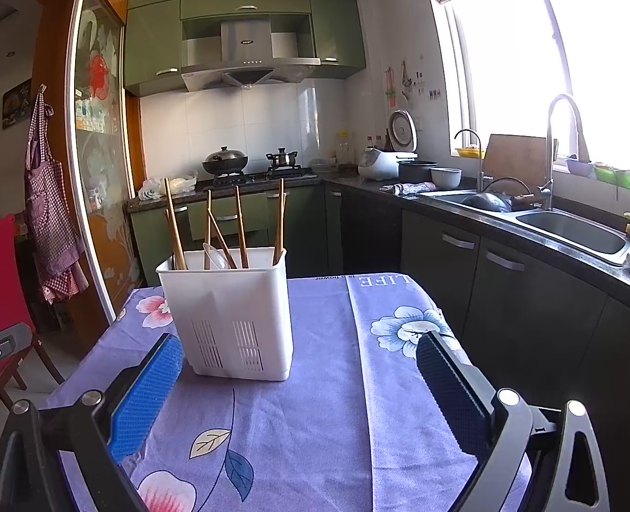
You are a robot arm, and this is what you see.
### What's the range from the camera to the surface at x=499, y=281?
640mm

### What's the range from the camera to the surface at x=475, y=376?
77mm

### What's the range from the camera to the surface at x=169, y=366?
95mm

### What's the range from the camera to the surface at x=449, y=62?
1236mm

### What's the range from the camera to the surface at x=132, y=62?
1331mm

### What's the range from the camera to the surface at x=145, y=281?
1726mm

